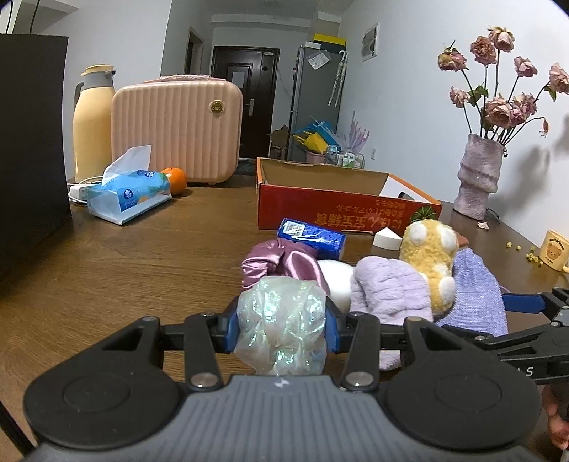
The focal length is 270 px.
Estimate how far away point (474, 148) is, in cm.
57.7
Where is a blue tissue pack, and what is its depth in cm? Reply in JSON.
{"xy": [329, 242], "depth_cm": 28.8}
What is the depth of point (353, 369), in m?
0.065
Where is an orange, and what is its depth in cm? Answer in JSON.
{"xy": [176, 177], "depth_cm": 48.7}
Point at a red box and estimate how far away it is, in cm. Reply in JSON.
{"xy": [329, 196], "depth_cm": 38.7}
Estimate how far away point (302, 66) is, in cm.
259.2
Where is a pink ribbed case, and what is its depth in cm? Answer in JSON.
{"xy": [170, 116], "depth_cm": 48.6}
